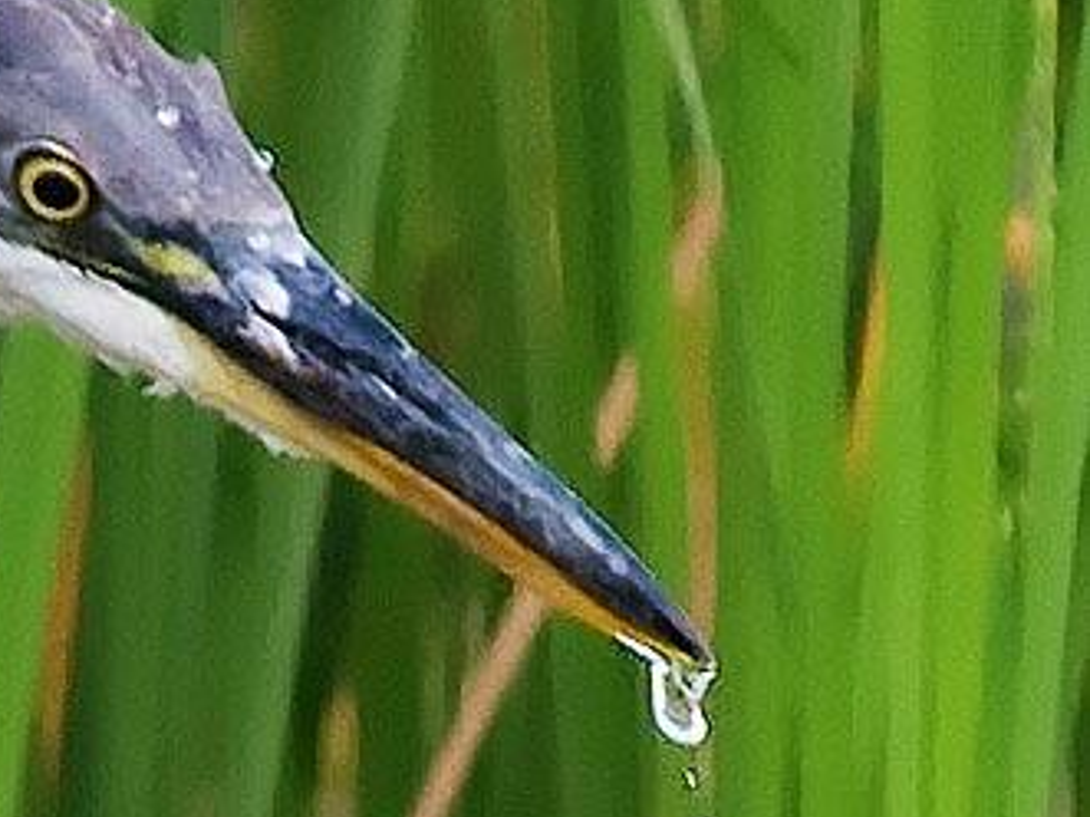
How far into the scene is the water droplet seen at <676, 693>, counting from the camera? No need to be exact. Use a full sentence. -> The range from the camera to the water droplet seen at <676, 693> is 85 cm.
